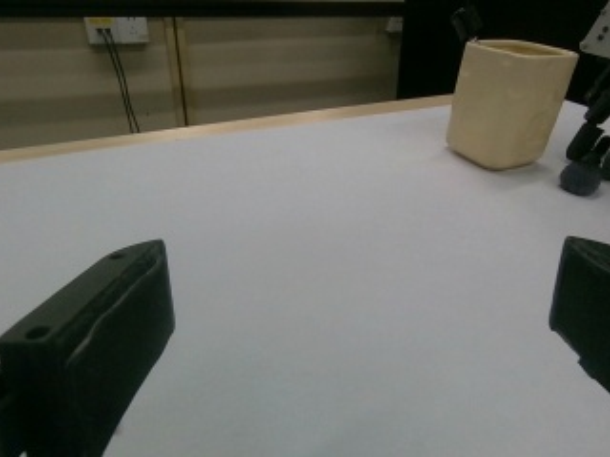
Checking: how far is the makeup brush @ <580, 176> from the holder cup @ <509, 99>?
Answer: Approximately 9.4 cm.
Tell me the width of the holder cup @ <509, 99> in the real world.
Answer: Approximately 9.8 cm.
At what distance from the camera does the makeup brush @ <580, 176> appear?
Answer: Approximately 37.0 cm.
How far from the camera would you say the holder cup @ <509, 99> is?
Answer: Approximately 36.8 cm.
